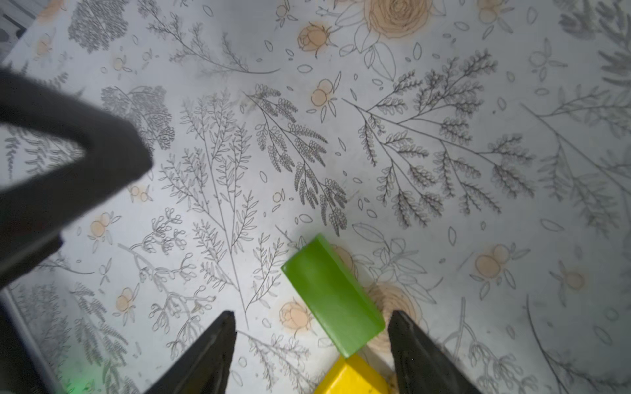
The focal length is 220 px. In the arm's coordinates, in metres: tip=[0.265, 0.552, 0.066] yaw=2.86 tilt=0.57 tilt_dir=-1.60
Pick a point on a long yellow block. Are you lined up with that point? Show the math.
Long yellow block: pixel (351, 376)
Where the gripper would land: (322, 298)
Gap right in the picture: about 0.017 m
Gap up in the picture: about -0.040 m
Picture right, in the arm's axes = (cos(yaw), sin(yaw)) = (cos(2.86), sin(2.86)) = (-0.961, 0.278)
Picture up, in the arm's axes = (-sin(yaw), cos(yaw)) = (-0.278, -0.961)
Move = gap right * picture right + gap up * picture up = 0.017 * (-0.961, 0.278) + (-0.040) * (-0.278, -0.961) = (-0.005, 0.043) m
Goal = tip + move = (0.265, 0.552) + (-0.005, 0.043) = (0.260, 0.595) m
Length of the move = sqrt((-0.005)^2 + 0.043^2) = 0.043 m
Lined up (within 0.02 m)? 0.043 >= 0.02, so no
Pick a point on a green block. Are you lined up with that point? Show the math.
Green block: pixel (349, 316)
Where the gripper would land: (322, 298)
Gap right in the picture: about 0.016 m
Gap up in the picture: about -0.008 m
Picture right, in the arm's axes = (cos(yaw), sin(yaw)) = (cos(2.86), sin(2.86)) = (-0.961, 0.278)
Picture up, in the arm's axes = (-sin(yaw), cos(yaw)) = (-0.278, -0.961)
Move = gap right * picture right + gap up * picture up = 0.016 * (-0.961, 0.278) + (-0.008) * (-0.278, -0.961) = (-0.013, 0.012) m
Goal = tip + move = (0.265, 0.552) + (-0.013, 0.012) = (0.252, 0.564) m
Length of the move = sqrt((-0.013)^2 + 0.012^2) = 0.018 m
Lined up (within 0.02 m)? 0.018 < 0.02, so yes
